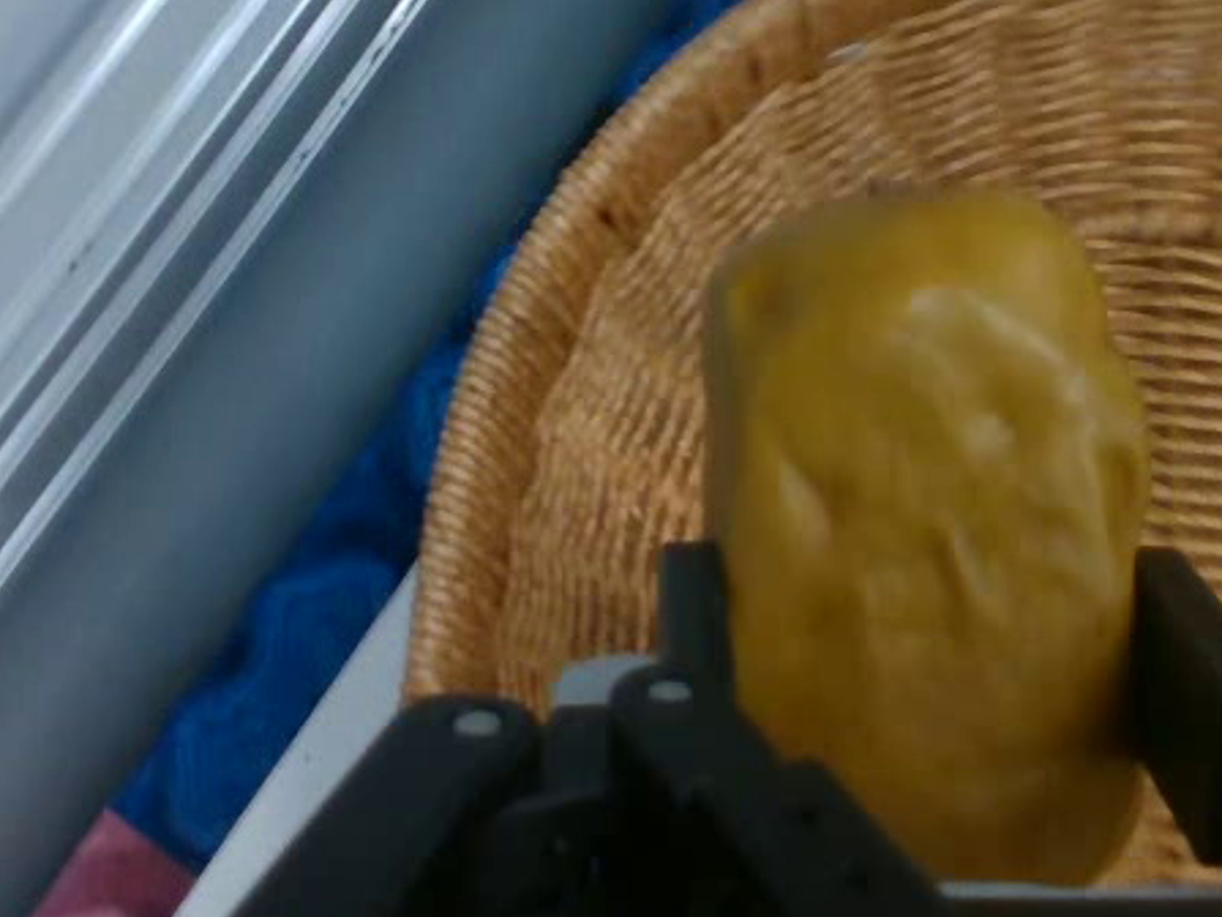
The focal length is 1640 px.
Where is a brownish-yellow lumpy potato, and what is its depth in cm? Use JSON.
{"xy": [928, 528], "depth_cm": 15.9}
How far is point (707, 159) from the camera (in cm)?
32.3
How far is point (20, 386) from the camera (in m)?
0.49
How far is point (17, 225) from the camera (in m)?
0.49
